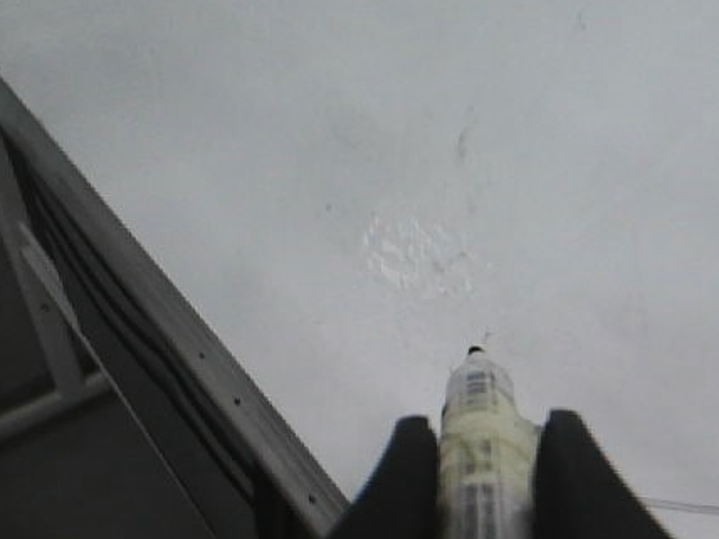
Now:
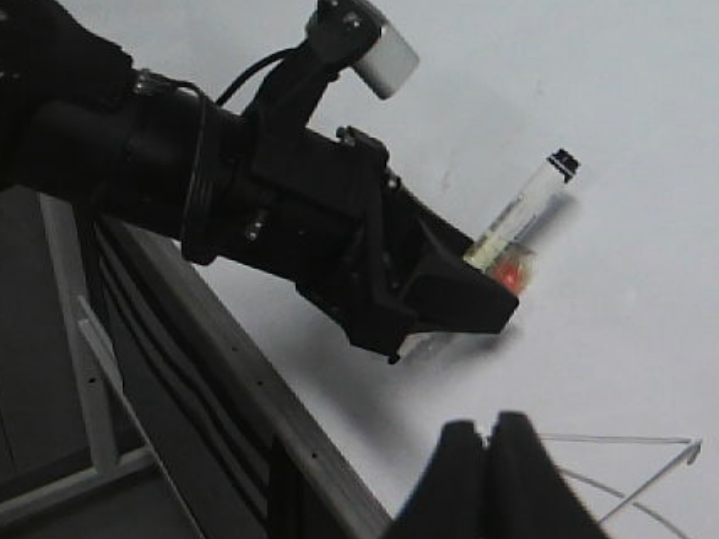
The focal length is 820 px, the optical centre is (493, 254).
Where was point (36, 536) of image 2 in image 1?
[4, 465]
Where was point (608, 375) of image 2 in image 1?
[697, 422]
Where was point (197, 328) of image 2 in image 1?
[154, 325]
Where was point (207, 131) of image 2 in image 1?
moved
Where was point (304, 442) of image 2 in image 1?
[302, 484]
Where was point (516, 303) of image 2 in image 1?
moved
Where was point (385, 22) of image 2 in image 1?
moved
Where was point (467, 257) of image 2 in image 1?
moved
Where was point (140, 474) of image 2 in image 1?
[109, 394]
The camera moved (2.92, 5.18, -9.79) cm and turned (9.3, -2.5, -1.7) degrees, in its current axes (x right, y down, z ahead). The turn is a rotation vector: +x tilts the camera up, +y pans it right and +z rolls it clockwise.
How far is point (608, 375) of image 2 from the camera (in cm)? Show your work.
In image 1: (697, 422)
Lens distortion: small
Without the rotation = (697, 422) rotated by (-9.3, 2.5, 1.7) degrees = (739, 577)
Parallax in y = 577 - 375 = 202 px
Pixels from centre = 577 - 254 = 323 px
Depth = (focal length * move down - pixels from centre * move ahead) / parallax = (820 * 5.18 - 323 * (-9.79)) / 202 = (4247.6 - (-3162.17)) / 202 = 7409.77 / 202 = 36.7 cm
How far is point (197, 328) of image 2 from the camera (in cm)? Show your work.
In image 1: (154, 325)
Lens distortion: small
Without the rotation = (154, 325) rotated by (-9.3, 2.5, 1.7) degrees = (183, 450)
Parallax in y = 450 - 328 = 122 px
Pixels from centre = 450 - 254 = 196 px
Depth = (focal length * move down - pixels from centre * move ahead) / parallax = (820 * 5.18 - 196 * (-9.79)) / 122 = (4247.6 - (-1918.84)) / 122 = 6166.44 / 122 = 50.5 cm
